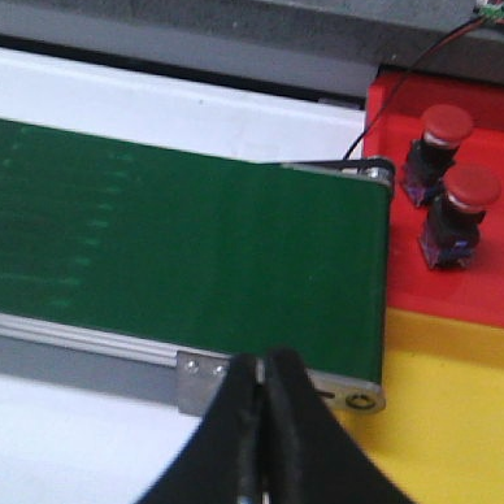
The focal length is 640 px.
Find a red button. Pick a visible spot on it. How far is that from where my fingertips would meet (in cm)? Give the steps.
Where the fingertips would meet: at (274, 403), depth ≈ 11.7 cm
Red button: at (448, 122), depth ≈ 47.0 cm
Forward = object depth - fingertip depth = 47.0 - 11.7 = 35.3 cm
Right of the fingertips ≈ 13.7 cm
Down from the fingertips ≈ -10.9 cm
Straight-line distance = √(forward² + right² + down²) = √(35.3² + 13.7² + (-10.9)²) = 39.4 cm
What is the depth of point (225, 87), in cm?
60.4
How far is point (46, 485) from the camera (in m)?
0.359
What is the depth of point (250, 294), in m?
0.368
